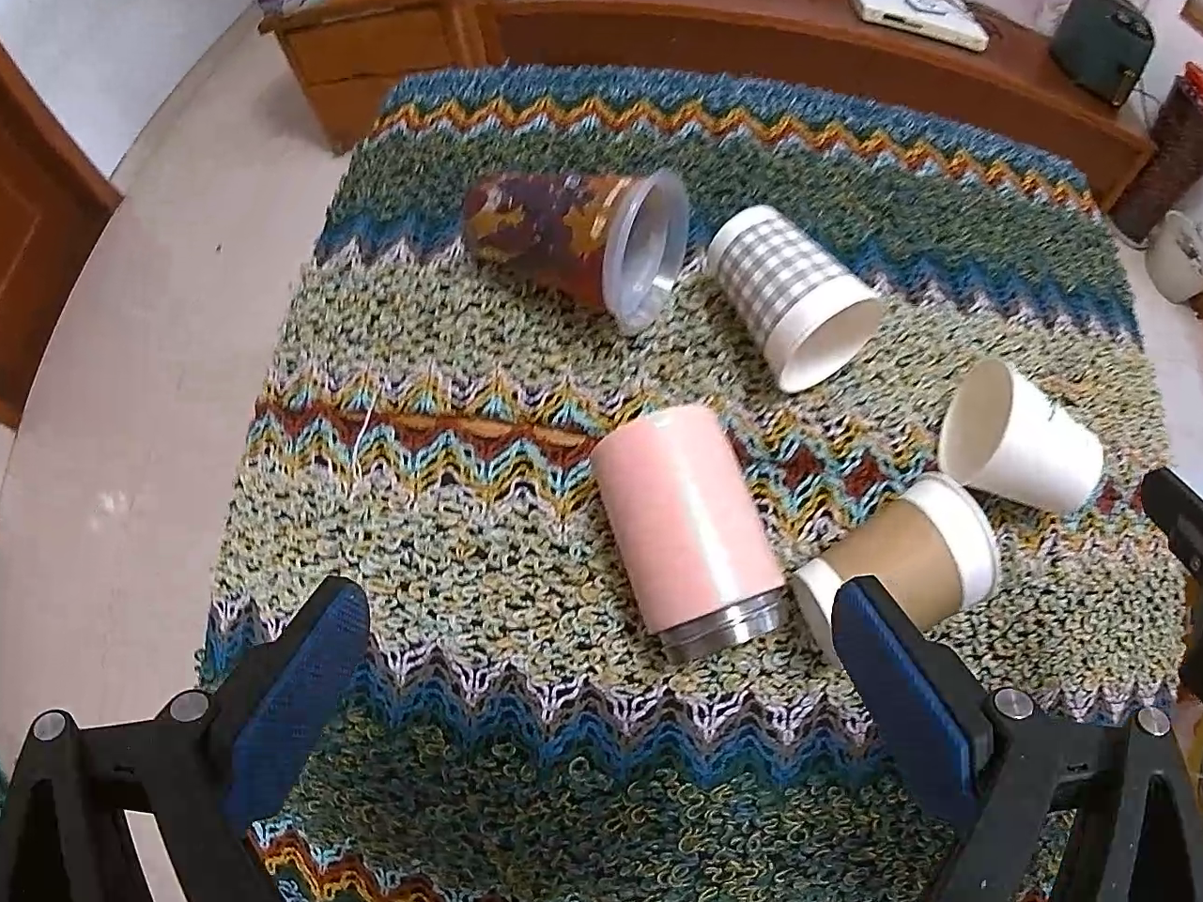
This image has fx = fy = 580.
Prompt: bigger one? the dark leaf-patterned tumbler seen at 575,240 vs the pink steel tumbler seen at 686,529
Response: the dark leaf-patterned tumbler

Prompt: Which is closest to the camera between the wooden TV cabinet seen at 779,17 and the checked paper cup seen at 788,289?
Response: the checked paper cup

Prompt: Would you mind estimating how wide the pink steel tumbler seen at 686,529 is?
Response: 59mm

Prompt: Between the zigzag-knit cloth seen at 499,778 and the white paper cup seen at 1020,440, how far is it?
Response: 302mm

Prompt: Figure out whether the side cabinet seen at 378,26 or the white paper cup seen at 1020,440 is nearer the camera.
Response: the white paper cup

